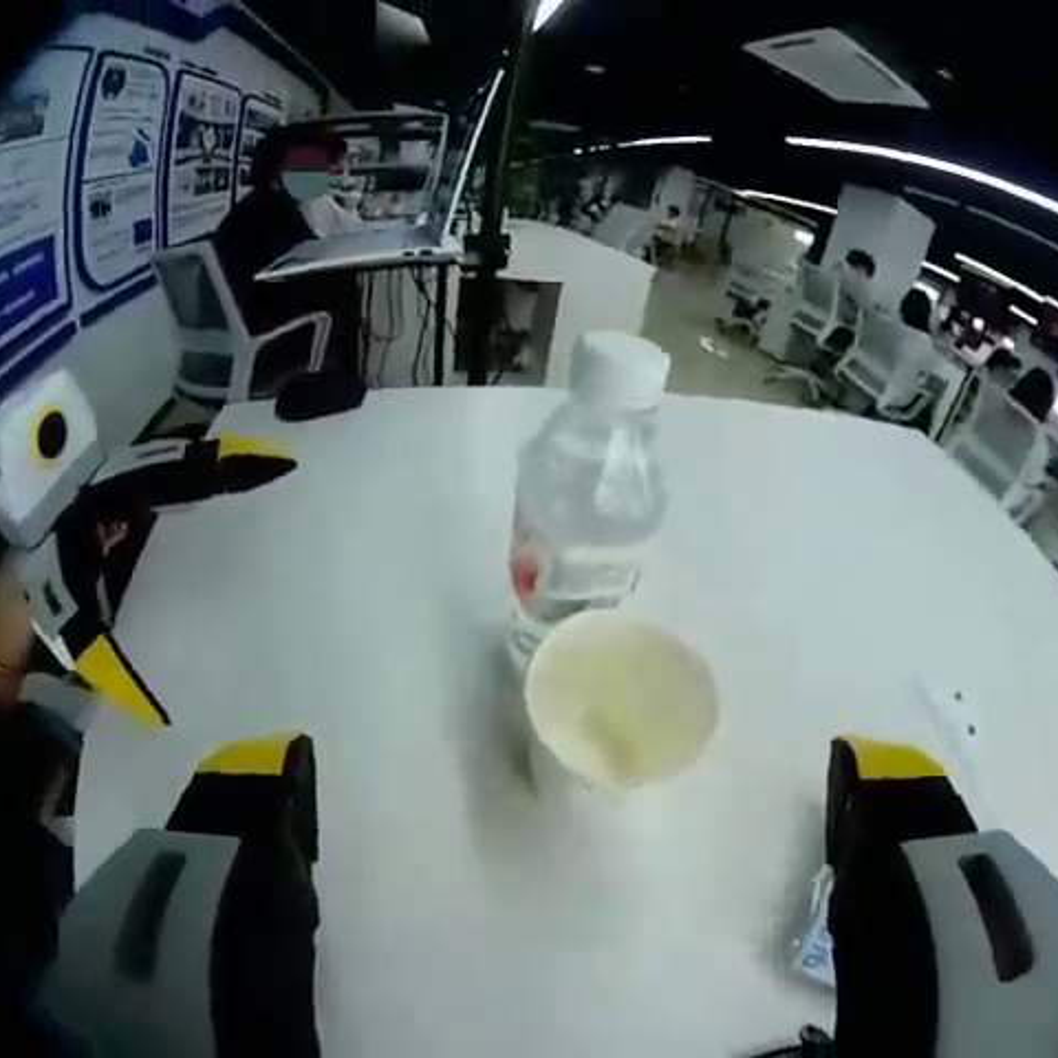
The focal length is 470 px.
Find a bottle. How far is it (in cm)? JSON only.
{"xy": [591, 490], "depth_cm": 16.3}
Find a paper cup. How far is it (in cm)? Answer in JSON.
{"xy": [620, 695], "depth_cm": 19.7}
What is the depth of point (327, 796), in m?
0.177
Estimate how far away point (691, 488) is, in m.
0.425
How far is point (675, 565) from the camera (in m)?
0.340
